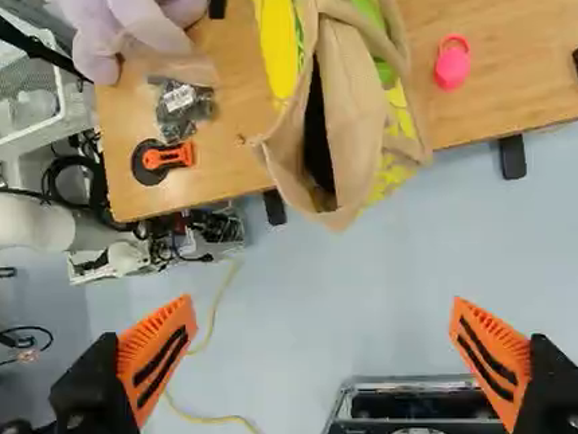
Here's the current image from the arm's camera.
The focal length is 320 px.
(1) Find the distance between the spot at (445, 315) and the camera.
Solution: 109.9 cm.
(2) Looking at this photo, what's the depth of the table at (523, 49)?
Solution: 45.7 cm.
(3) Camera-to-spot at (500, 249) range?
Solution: 105.4 cm.
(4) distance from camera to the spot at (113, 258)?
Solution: 97.9 cm.
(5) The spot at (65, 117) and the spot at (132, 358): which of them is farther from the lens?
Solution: The spot at (65, 117).
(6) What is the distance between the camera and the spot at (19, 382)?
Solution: 187.6 cm.
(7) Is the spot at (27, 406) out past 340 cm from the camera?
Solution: No.
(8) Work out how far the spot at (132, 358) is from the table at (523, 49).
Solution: 61.1 cm.
